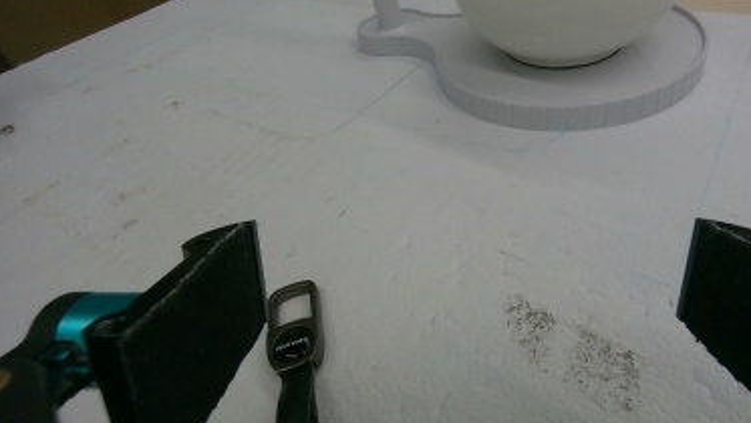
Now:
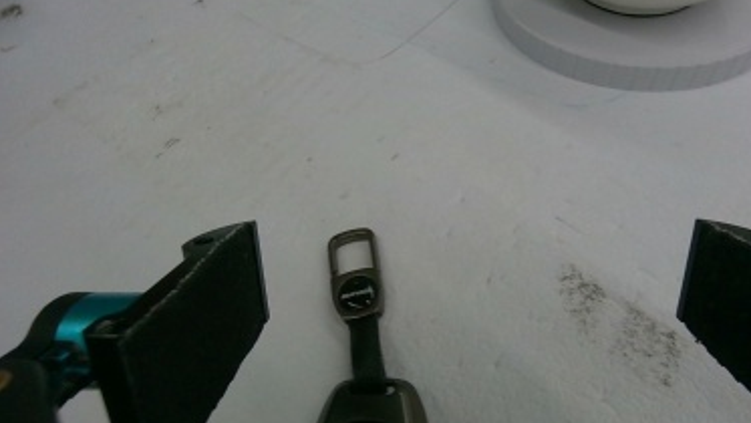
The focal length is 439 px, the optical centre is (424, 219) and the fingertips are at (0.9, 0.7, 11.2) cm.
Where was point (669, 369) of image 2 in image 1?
[629, 392]
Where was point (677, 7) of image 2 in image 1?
[600, 54]
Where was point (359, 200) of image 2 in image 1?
[305, 256]
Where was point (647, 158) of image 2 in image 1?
[588, 187]
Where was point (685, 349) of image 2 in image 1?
[645, 368]
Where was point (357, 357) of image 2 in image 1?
[283, 408]
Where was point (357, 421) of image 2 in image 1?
out of view
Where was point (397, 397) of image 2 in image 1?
out of view
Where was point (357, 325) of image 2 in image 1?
[289, 376]
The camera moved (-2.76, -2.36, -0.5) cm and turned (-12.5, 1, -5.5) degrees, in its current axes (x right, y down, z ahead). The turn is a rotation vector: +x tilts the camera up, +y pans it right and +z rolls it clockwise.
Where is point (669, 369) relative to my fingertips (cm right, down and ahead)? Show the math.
Match in image 1: (629, 392)
Lens distortion: small
Corrected for the turn = (629, 392) rotated by (12.5, -1, 5.5) degrees = (596, 305)
Shift in x = 596 - 669 = -73 px
Pixels from centre = 596 - 424 = 172 px
Depth = (focal length · move right - pixels from centre · move ahead) / shift = (439 · (-2.76) - 172 · (-0.5)) / (-73) = (-1211.64 - (-86)) / (-73) = -1125.64 / (-73) = 15.4 cm
Right of the camera = (x - centre x) · depth / focal length = (669 - 424) · 15.4 / 439 = 8.6 cm
Down from the camera = (y - centre y) · depth / focal length = (369 - 219) · 15.4 / 439 = 5.3 cm
Offset = (right, down, depth) - fingertips = (8.6, 5.3, 15.4) - (0.9, 0.7, 11.2) = (7.7, 4.6, 4.2) cm
Between the fingers? no
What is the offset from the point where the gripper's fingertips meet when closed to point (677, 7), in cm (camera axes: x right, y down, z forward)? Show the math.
Match in image 1: (600, 54)
Lens distortion: small
Corrected for the turn = (600, 54) rotated by (12.5, -1, 5.5) degrees = (632, -45)
Shift in y = -45 - 7 = -52 px
Pixels from centre = -45 - 219 = -264 px
Depth = (focal length · move down - pixels from centre · move ahead) / shift = (439 · (-2.36) - (-264) · (-0.5)) / (-52) = (-1036.04 - 132) / (-52) = -1168.04 / (-52) = 22.5 cm
Right of the camera ≈ 13.1 cm
Down from the camera ≈ -11.0 cm
Offset = (right, down, depth) - fingertips = (13.1, -11.0, 22.5) - (0.9, 0.7, 11.2) = (12.2, -11.7, 11.3) cm
Between the fingers? no
